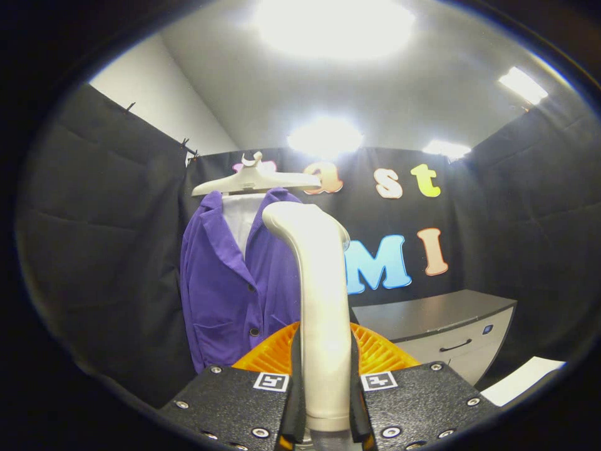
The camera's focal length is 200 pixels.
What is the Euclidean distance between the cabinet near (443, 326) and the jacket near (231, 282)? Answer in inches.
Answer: Best guess: 21.7 in.
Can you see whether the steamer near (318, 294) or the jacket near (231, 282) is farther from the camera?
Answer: Probably the jacket.
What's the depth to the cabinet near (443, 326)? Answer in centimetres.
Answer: That's 37.3 cm.
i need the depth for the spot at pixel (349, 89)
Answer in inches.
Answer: The camera is 81.1 in from the spot at pixel (349, 89).
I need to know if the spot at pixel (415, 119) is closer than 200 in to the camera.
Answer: Yep
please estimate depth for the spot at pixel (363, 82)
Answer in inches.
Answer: Its depth is about 74.8 in.
